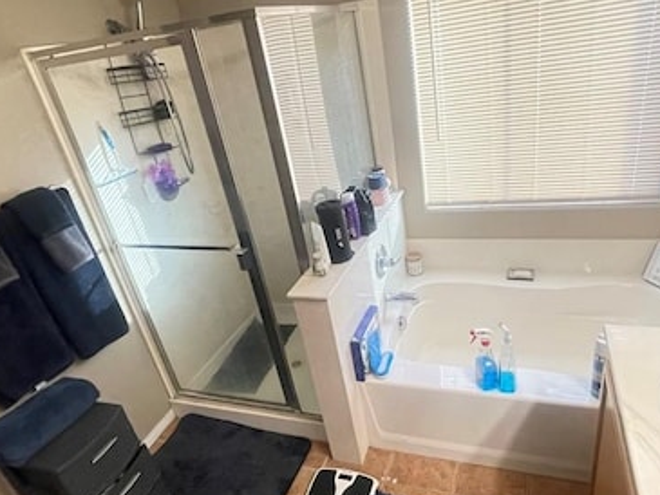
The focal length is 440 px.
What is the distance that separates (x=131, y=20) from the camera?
7.37ft

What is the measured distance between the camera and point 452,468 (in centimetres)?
182

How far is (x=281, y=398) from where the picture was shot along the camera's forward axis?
2.15m

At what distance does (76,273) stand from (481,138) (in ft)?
6.30

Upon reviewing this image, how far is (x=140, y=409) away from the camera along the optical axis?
2221mm

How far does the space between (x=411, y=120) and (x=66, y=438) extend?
1.98 meters

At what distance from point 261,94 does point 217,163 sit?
1.10ft

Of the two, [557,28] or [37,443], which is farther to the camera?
[557,28]

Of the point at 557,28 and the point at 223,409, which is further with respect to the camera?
the point at 223,409

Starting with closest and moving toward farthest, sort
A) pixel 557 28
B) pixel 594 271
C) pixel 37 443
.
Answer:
1. pixel 37 443
2. pixel 557 28
3. pixel 594 271

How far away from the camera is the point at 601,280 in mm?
2175

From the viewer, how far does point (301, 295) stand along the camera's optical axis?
1578 millimetres

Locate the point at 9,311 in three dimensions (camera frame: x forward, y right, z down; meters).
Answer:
(1.64, -1.11, 0.23)

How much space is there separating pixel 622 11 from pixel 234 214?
5.90 ft

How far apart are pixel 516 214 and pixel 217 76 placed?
1602mm

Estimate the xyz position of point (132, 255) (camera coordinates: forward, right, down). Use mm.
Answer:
(2181, -921, 44)

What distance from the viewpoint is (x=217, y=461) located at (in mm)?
2079

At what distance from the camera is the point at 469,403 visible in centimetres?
170

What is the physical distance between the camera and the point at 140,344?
2216 mm

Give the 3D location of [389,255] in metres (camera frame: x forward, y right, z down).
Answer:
(2.22, 0.31, 0.04)

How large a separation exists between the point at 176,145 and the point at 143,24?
670 millimetres

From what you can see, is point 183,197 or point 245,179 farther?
point 183,197

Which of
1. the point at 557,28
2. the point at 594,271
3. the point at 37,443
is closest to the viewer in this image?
the point at 37,443
